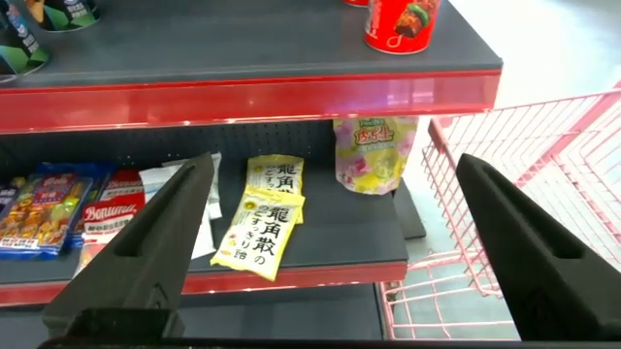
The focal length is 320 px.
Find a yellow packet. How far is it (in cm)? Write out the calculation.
Position in the image: (267, 218)
Edge pixels: (242, 270), (273, 191)
Size in pixels = √((273 - 242)² + (270 - 191)²) = 85 px
Actual size ≈ 17.9 cm
Depth = focal length × actual size / size in pixels = 320 × 17.9 / 85 = 67.4 cm
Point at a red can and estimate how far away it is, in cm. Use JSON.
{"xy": [400, 23], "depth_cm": 28.8}
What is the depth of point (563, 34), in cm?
239.6
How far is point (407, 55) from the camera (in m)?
0.306
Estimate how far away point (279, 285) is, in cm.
61.4
